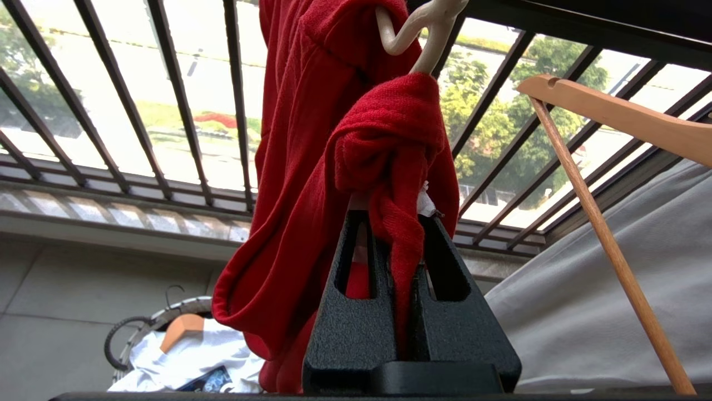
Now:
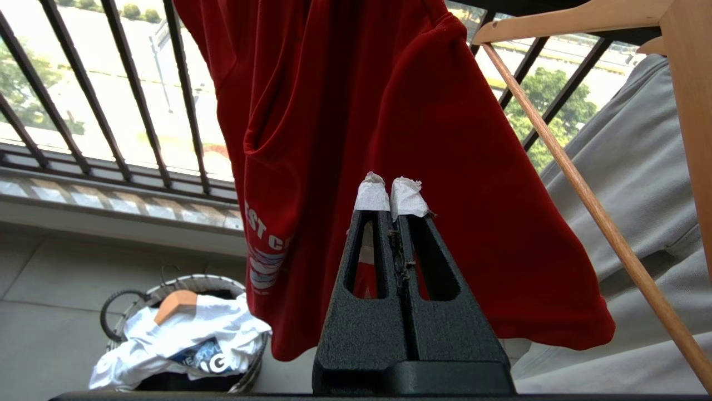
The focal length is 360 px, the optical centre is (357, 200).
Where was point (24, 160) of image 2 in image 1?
[13, 171]
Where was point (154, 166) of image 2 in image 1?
[151, 174]
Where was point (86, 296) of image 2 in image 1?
[90, 307]
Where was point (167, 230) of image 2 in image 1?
[170, 241]
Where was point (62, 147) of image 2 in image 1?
[50, 155]
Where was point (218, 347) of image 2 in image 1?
[228, 376]
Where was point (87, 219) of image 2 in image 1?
[86, 230]
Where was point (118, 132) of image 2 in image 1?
[111, 143]
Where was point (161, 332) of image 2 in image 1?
[167, 360]
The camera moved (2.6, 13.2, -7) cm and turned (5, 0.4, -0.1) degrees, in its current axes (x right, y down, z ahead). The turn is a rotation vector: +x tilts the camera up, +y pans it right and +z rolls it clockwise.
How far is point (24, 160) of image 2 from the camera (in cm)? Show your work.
In image 1: (13, 171)
Lens distortion: small
Without the rotation = (13, 171) rotated by (-5, -0.4, 0.1) degrees = (9, 202)
Shift in y = 202 - 160 = 42 px
Pixels from centre = 202 - 200 = 2 px
Depth = (focal length · move down - pixels from centre · move ahead) / shift = (360 · 13.2 - 2 · (-7)) / 42 = (4752 - (-14)) / 42 = 4766 / 42 = 113.5 cm
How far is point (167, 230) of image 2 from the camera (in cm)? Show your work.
In image 1: (170, 241)
Lens distortion: small
Without the rotation = (170, 241) rotated by (-5, -0.4, 0.1) degrees = (164, 273)
Shift in y = 273 - 230 = 43 px
Pixels from centre = 273 - 200 = 73 px
Depth = (focal length · move down - pixels from centre · move ahead) / shift = (360 · 13.2 - 73 · (-7)) / 43 = (4752 - (-511)) / 43 = 5263 / 43 = 122.4 cm
